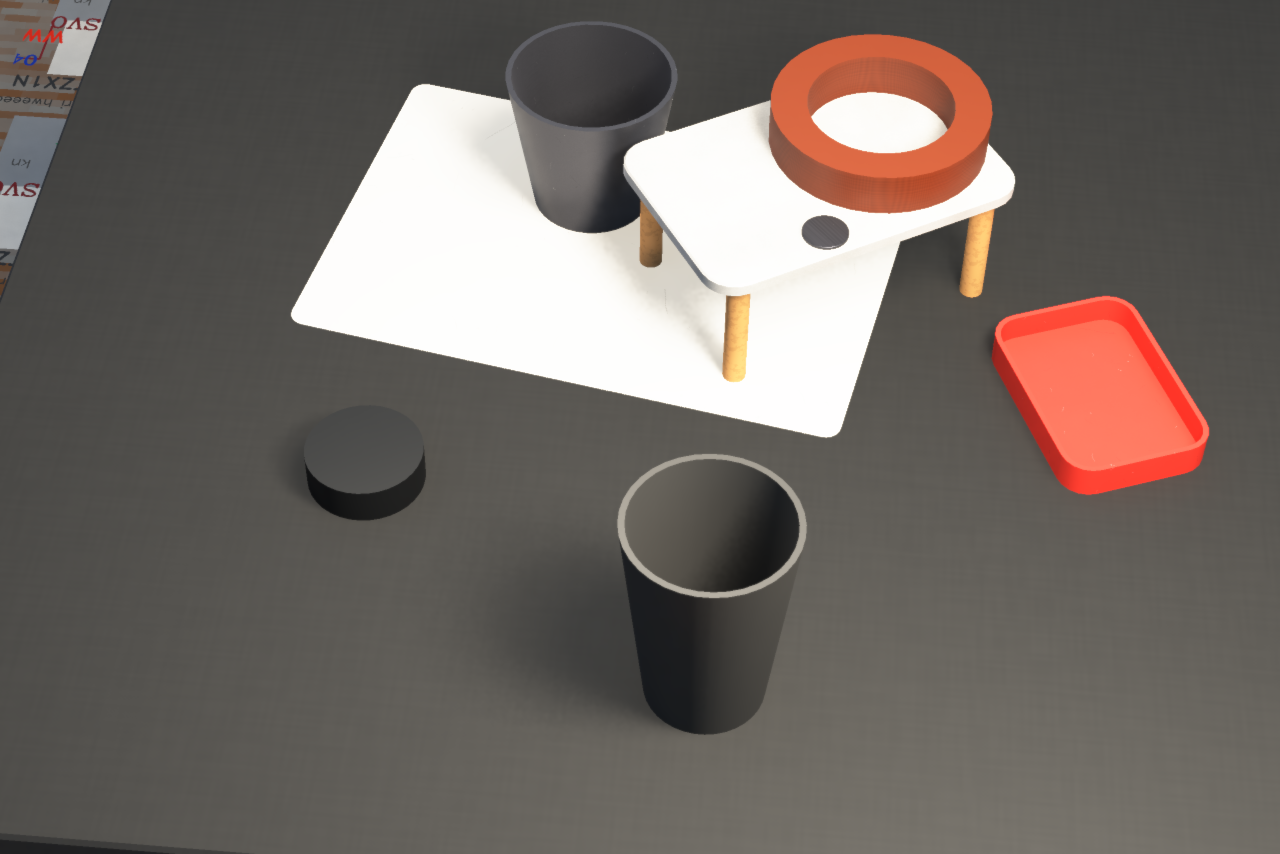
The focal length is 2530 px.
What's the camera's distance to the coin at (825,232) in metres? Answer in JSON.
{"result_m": 1.26}
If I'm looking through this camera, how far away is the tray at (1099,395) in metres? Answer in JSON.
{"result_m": 1.29}
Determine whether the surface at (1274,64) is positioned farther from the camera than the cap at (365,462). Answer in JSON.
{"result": true}
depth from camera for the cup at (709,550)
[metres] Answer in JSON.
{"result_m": 1.14}
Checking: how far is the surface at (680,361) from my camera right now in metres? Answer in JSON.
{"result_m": 1.31}
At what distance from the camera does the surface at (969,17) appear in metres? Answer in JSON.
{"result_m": 1.50}
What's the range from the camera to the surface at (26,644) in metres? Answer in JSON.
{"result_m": 1.18}
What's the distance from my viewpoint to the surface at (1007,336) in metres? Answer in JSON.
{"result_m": 1.31}
